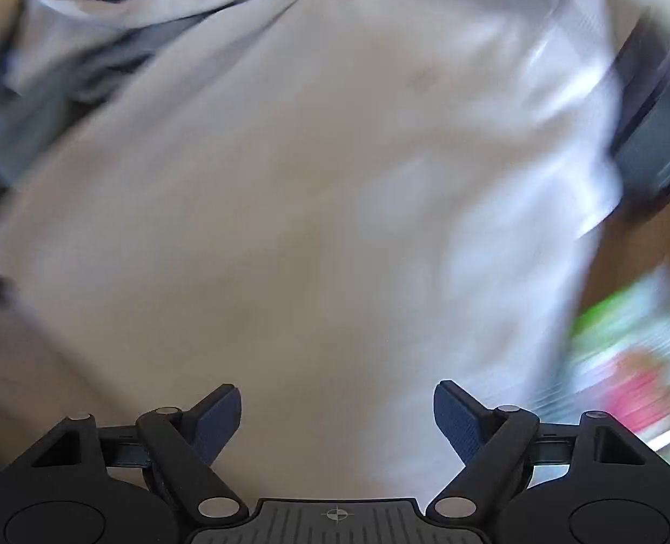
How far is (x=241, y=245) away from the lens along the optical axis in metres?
0.196

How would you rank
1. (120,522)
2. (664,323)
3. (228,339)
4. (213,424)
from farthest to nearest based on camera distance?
1. (664,323)
2. (228,339)
3. (213,424)
4. (120,522)

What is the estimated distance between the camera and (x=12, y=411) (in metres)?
0.172

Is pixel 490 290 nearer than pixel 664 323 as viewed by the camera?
Yes

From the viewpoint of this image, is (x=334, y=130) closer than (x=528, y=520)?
No

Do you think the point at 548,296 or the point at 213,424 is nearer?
the point at 213,424

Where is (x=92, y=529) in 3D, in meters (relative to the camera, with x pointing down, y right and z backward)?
(0.039, -0.037, -0.044)

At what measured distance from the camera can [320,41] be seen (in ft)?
0.892

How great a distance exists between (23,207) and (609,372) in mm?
538

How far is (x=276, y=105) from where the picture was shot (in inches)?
9.62

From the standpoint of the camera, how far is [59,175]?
0.218 m

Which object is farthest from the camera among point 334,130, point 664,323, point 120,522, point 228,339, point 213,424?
point 664,323

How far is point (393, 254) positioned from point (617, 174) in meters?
0.819

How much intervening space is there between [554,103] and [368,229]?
17.0 cm

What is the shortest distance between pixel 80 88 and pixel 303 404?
29.4cm

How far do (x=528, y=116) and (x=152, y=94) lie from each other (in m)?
0.252

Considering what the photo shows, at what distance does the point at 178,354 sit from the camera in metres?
0.185

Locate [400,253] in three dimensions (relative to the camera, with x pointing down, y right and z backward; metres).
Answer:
(-0.009, 0.032, -0.197)

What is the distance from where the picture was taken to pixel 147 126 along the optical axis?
23.4 cm

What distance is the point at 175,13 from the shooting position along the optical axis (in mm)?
247

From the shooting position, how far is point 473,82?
254 mm

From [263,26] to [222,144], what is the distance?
11.6 cm

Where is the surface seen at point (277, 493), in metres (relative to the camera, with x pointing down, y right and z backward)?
(0.101, -0.027, -0.164)
